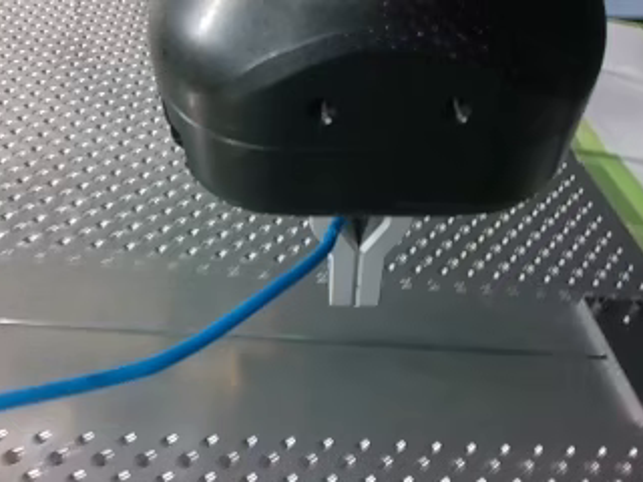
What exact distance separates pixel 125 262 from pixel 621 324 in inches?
13.35

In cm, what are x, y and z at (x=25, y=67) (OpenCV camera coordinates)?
(-26.3, -15.4, 54.5)

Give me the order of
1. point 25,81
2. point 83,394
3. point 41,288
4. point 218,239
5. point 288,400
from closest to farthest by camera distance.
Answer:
point 83,394, point 288,400, point 41,288, point 218,239, point 25,81

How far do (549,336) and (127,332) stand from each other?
10.69 inches

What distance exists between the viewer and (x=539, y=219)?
51.3 cm

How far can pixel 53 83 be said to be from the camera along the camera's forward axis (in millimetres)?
534

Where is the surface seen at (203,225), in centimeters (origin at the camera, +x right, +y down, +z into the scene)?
(-8.3, -1.1, 43.1)

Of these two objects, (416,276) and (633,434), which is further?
(416,276)

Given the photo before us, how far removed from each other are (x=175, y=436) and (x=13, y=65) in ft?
1.321

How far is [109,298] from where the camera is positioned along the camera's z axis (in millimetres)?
363

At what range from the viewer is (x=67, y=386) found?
1.000 feet

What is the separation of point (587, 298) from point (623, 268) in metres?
0.065

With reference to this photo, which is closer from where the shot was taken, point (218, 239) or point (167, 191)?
point (218, 239)

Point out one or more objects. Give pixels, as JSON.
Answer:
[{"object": "blue cable", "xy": [179, 346]}]

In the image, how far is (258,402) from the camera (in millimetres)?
328

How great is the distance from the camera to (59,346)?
331mm

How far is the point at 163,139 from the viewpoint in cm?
50.1

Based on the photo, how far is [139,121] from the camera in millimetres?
514
